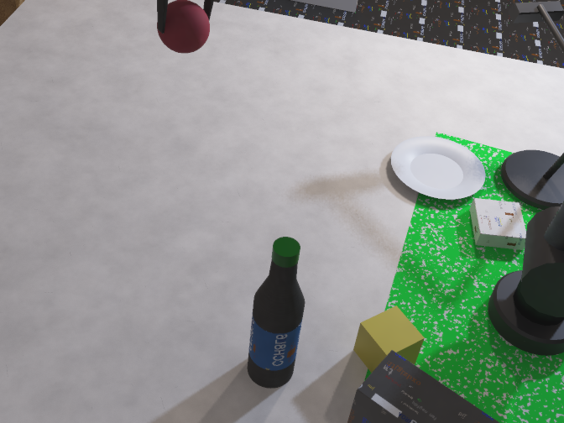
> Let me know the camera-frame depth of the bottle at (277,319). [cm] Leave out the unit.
84.4
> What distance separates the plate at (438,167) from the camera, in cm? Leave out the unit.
128.0
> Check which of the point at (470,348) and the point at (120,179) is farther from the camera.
point at (120,179)
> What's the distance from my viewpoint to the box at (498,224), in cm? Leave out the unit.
115.5
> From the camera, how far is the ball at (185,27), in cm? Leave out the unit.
88.5
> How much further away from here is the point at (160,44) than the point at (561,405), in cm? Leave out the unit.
52.9
